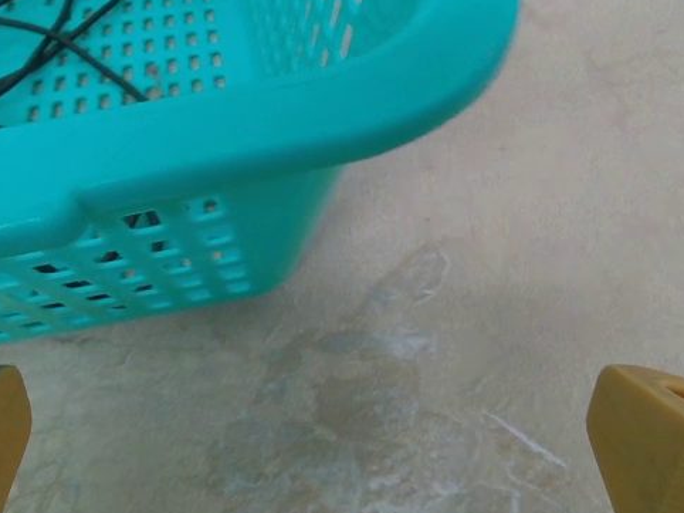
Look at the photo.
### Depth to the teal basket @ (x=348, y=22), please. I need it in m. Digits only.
0.118

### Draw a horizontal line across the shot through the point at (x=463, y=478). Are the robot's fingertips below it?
no

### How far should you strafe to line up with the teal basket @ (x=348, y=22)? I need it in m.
0.008 right

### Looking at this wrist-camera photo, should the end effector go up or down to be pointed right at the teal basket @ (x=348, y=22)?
up

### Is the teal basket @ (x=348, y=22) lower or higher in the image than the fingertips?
higher

